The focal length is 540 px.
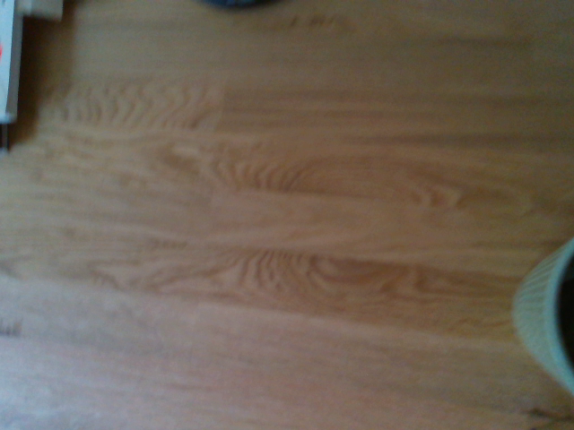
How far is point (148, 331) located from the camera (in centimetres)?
42.1

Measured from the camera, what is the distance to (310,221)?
0.410 m

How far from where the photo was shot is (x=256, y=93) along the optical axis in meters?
0.438

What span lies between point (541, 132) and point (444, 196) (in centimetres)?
8.2

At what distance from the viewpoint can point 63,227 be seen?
439mm

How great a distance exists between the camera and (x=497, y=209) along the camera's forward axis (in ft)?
1.287

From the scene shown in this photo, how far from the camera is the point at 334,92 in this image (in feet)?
1.407

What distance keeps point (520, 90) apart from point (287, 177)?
18.2 centimetres

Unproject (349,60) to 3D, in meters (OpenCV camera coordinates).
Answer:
(0.048, -0.119, 0.431)

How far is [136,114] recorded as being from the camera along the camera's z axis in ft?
1.468

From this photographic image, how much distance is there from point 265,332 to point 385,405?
9.9 centimetres

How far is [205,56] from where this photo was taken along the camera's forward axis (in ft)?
1.472

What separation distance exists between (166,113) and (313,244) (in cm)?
16.2

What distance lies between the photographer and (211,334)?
41.1 cm

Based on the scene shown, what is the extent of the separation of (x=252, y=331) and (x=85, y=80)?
0.819 feet

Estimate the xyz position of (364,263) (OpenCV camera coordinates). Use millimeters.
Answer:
(56, 40, 402)

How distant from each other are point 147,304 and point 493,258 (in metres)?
0.260

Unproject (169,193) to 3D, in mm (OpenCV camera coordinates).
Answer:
(-95, -13, 432)
